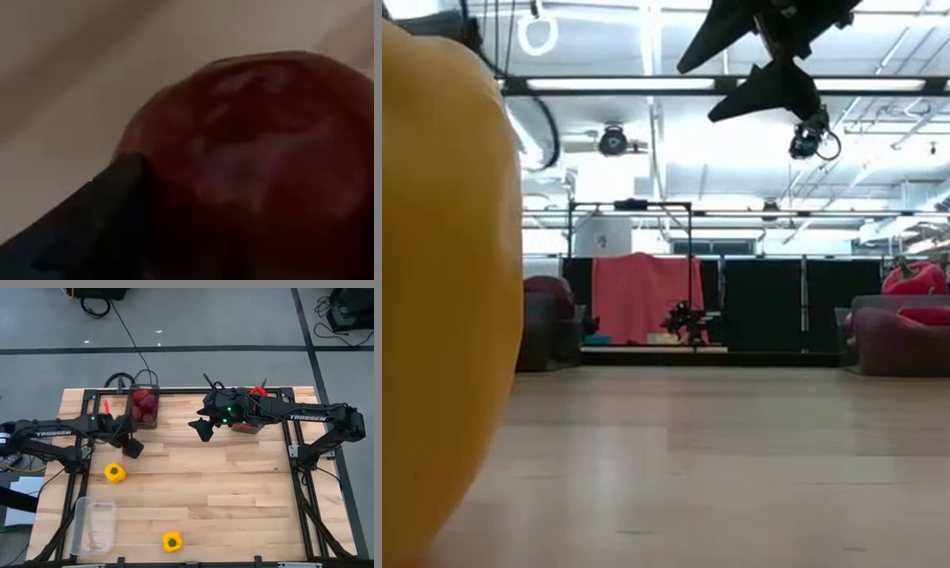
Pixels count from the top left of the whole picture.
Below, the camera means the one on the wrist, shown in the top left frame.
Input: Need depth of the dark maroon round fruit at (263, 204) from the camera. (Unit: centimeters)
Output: 8.5 cm
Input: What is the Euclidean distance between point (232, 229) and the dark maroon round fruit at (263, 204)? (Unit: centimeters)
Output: 0.7 cm
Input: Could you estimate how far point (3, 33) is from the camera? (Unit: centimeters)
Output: 17.0 cm
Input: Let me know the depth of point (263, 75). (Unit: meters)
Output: 0.096 m
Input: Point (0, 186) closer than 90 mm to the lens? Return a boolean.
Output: False
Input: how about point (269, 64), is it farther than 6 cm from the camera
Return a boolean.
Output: True
